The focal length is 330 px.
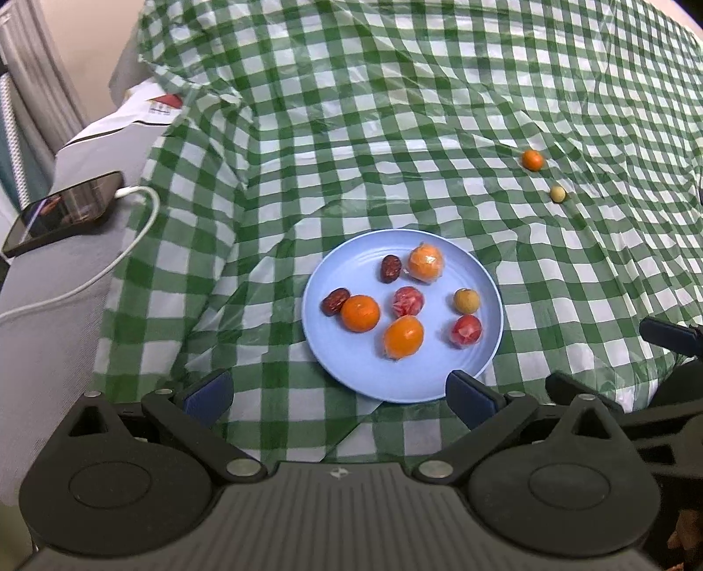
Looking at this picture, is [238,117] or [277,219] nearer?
[277,219]

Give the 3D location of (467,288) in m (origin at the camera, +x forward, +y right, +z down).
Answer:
(0.333, 0.135, -0.004)

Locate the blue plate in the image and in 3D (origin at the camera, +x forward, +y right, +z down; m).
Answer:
(491,325), at (0.295, 0.147, 0.032)

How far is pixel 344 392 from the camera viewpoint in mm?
288

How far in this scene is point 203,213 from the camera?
0.35 meters

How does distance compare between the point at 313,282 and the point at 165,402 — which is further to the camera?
the point at 313,282

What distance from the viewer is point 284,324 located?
13.10 inches

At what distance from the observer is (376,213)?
418mm

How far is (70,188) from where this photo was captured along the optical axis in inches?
9.81

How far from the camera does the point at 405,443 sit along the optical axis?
0.855 ft

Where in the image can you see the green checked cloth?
[395, 131]

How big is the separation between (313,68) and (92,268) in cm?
48.4

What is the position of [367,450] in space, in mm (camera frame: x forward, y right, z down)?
(254, 22, 133)

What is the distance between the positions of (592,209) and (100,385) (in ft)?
2.09

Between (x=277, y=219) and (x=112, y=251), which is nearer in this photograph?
(x=112, y=251)

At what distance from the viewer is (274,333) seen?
1.073ft

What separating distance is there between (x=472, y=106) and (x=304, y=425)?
0.58 metres

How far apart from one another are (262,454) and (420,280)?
0.766ft

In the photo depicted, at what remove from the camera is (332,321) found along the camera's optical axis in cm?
32.6
